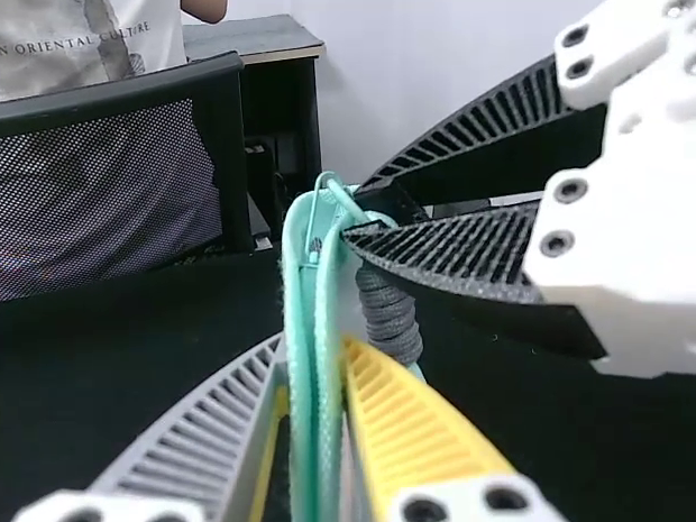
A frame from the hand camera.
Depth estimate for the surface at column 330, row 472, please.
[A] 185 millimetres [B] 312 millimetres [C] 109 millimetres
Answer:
[C] 109 millimetres
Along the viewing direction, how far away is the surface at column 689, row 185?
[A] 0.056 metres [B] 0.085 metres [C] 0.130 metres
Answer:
[B] 0.085 metres
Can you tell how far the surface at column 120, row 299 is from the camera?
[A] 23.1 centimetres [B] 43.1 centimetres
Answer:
[B] 43.1 centimetres
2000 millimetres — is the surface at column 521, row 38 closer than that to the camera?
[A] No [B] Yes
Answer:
[B] Yes
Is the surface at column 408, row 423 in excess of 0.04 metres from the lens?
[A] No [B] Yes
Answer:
[B] Yes
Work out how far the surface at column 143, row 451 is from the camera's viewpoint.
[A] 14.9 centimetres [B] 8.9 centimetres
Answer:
[B] 8.9 centimetres
